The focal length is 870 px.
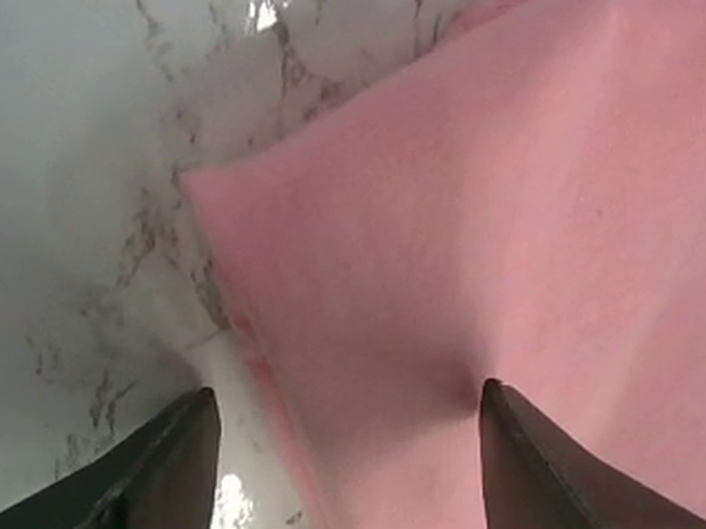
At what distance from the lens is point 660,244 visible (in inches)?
6.99

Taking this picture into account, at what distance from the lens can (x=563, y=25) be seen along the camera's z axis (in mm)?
138

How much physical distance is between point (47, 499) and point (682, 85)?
5.04 inches

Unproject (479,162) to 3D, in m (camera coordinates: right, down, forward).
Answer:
(0.020, -0.016, 0.137)

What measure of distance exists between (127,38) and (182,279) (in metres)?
0.039

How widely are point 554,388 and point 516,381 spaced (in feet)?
0.046

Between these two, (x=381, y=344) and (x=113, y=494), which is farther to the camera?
(x=381, y=344)

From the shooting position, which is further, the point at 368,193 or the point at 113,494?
the point at 368,193

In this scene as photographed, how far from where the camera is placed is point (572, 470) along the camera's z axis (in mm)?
101

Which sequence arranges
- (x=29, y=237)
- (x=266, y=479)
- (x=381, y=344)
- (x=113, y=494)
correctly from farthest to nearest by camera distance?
(x=266, y=479) > (x=381, y=344) > (x=29, y=237) > (x=113, y=494)

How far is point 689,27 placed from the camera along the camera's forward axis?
15.2 cm

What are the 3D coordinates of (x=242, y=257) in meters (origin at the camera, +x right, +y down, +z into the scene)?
(-0.016, -0.001, 0.122)

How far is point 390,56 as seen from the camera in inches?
5.77

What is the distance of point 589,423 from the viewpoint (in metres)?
0.193

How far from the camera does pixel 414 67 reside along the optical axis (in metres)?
0.134

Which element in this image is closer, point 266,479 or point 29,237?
point 29,237

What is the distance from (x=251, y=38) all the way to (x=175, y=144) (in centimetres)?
1.9

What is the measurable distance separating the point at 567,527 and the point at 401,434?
65mm

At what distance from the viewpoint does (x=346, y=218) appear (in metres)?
0.129

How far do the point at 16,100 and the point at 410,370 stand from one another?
0.242ft

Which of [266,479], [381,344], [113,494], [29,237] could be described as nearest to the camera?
[113,494]

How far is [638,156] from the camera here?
0.162 meters

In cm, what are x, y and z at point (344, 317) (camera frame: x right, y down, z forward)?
(-0.1, 0.8, 13.5)
